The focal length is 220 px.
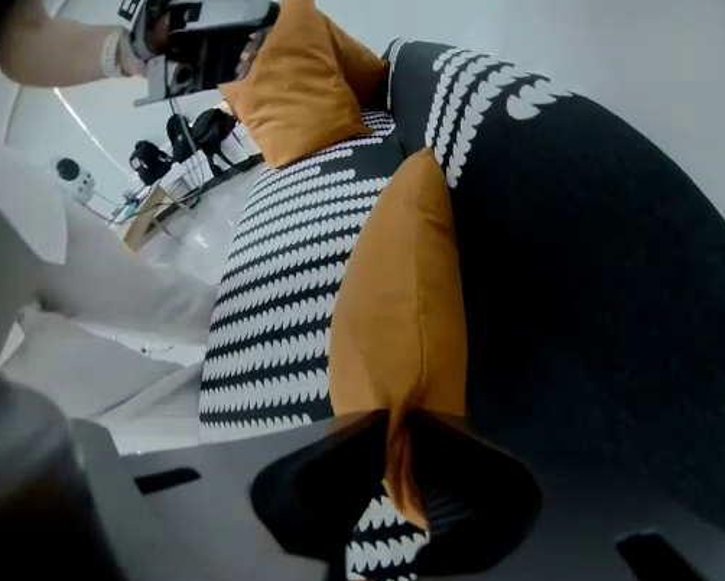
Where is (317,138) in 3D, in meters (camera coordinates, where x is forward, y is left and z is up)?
(0.624, 0.155, 0.476)

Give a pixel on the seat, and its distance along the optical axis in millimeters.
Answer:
[288,304], 405 millimeters

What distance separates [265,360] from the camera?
362mm

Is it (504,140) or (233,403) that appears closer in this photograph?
(504,140)

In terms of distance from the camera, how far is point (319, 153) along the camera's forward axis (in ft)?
2.151

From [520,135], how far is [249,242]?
0.582 metres

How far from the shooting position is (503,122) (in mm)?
157

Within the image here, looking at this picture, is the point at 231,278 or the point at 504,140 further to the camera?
the point at 231,278

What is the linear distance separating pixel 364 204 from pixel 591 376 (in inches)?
19.61

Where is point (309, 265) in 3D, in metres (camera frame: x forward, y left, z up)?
(0.436, 0.104, 0.050)

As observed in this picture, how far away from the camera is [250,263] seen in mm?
495

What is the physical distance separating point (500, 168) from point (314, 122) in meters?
0.638

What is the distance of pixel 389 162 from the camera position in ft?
1.882

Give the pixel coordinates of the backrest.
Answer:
[611, 304]

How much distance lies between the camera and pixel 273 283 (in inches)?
17.27

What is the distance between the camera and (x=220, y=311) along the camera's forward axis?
1.520 ft

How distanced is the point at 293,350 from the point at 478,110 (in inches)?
16.65

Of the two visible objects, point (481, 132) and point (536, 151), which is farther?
point (481, 132)

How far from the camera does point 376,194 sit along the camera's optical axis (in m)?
0.506
